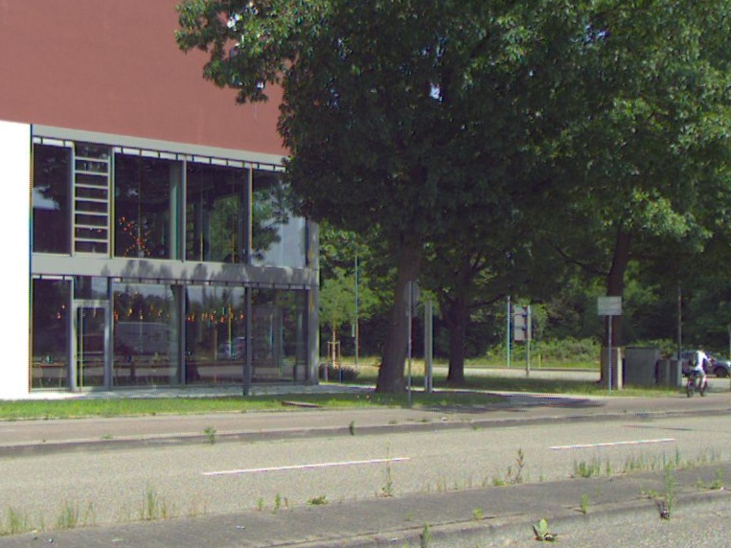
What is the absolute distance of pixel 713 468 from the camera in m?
9.42

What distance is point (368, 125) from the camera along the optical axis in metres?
22.0

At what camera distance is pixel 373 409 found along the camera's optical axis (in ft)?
62.9

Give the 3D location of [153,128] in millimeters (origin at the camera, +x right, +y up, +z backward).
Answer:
(-6339, 4180, -27779)

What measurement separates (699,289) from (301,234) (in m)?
55.4

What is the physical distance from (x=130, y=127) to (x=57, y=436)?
1536 cm

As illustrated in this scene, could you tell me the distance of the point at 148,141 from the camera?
2749cm

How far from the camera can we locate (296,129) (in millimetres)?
24162

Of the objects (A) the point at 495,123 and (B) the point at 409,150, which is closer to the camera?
(B) the point at 409,150

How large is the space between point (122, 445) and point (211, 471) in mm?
3897

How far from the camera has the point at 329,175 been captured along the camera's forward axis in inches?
1077

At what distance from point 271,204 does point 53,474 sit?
31.6 metres

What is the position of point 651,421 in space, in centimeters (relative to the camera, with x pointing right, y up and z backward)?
(529, -272, -1916)

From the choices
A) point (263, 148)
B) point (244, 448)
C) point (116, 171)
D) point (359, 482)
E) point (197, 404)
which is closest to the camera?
point (359, 482)

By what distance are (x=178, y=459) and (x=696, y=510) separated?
6.23m

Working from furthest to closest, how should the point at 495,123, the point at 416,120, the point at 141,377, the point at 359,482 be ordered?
the point at 141,377, the point at 495,123, the point at 416,120, the point at 359,482

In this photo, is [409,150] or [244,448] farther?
[409,150]

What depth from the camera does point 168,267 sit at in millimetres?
27767

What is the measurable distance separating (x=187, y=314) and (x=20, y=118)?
11.6 meters

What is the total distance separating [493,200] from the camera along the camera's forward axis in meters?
23.8

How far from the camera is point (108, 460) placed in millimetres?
11342

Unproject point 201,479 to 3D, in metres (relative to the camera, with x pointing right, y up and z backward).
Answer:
(-1.70, -2.04, -9.57)

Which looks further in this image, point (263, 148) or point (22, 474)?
point (263, 148)
